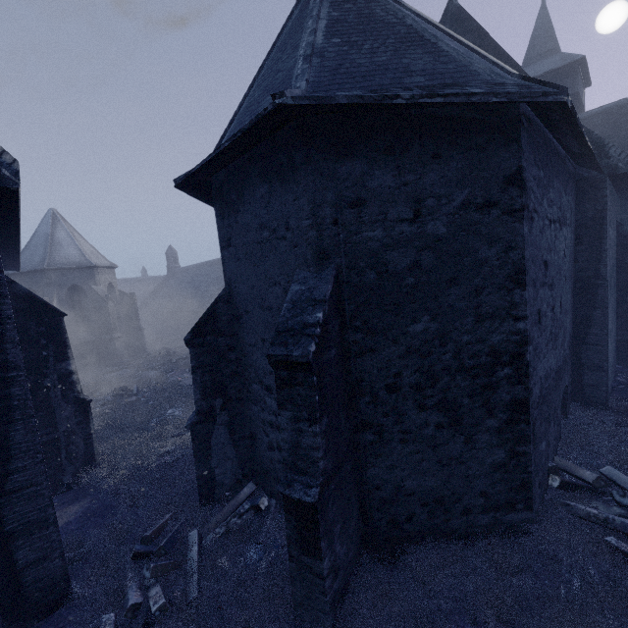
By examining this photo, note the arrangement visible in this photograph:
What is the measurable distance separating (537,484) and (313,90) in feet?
24.7

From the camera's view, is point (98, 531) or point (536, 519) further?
point (98, 531)

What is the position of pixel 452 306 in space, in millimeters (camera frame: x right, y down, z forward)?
(2197, -116, 4969)

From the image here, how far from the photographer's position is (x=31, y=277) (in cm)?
2108

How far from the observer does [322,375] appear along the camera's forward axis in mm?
4270

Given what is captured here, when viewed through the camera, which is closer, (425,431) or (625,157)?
(425,431)

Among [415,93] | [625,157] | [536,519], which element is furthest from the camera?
[625,157]

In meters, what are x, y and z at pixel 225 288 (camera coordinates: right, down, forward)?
(-1.89, -0.53, 6.70)

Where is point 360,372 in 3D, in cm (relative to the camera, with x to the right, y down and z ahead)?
(74, 93, 500)

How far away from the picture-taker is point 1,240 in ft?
27.2

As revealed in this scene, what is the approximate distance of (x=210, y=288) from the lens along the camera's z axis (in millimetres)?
36469

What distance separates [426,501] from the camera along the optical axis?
5.30 m

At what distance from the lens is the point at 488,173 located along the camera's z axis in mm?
4777

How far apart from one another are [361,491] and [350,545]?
2.50 ft

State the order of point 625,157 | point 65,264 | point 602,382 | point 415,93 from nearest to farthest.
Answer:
point 415,93 < point 625,157 < point 602,382 < point 65,264

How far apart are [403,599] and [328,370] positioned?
342 centimetres

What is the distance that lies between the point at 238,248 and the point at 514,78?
5.21m

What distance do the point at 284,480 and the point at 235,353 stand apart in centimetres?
316

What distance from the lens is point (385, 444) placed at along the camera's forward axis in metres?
5.15

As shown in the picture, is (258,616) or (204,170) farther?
(204,170)

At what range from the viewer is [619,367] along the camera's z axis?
11656mm

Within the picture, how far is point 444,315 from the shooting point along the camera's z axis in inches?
196

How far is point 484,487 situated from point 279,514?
12.7ft
